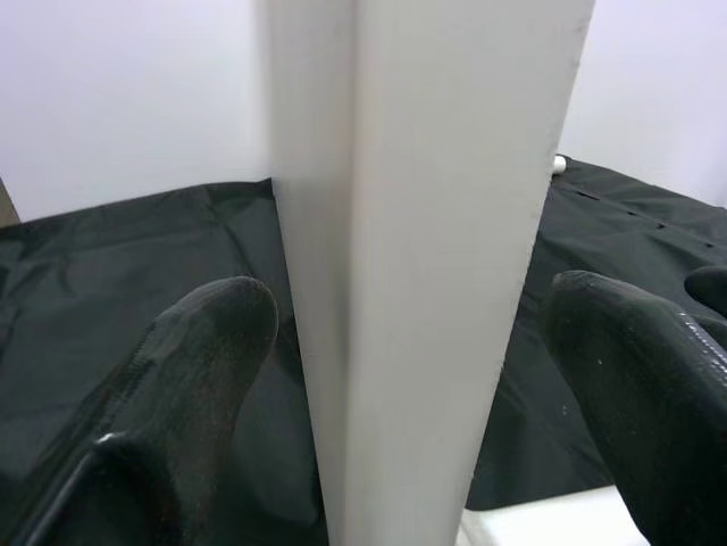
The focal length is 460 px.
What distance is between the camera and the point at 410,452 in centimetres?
12.9

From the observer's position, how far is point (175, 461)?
0.059m

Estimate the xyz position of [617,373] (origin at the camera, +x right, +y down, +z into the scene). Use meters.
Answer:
(0.039, 0.016, 0.072)

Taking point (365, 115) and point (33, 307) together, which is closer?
point (365, 115)

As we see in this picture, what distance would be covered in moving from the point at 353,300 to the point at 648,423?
0.193 feet

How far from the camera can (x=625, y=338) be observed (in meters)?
0.071

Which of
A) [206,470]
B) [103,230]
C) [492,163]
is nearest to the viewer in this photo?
[206,470]

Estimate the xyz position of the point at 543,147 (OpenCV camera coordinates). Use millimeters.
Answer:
(34, -24, 90)

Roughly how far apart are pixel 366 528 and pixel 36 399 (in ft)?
0.777

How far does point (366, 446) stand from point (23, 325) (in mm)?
329

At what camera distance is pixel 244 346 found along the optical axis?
0.084 meters

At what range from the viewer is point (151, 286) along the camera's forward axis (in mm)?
381

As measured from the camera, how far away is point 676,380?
2.38 inches

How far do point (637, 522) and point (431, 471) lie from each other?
75 mm

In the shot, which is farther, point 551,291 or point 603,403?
point 551,291

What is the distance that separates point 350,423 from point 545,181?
7.9 cm

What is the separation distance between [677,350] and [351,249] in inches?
2.34

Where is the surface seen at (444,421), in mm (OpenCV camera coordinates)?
(22, 42, 129)

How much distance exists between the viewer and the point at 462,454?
0.141m

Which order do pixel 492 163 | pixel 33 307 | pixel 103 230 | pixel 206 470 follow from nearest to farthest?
pixel 206 470, pixel 492 163, pixel 33 307, pixel 103 230

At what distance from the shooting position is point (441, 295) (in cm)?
10.3

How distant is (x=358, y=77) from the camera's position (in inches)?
3.03

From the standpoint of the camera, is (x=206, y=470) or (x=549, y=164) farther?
(x=549, y=164)
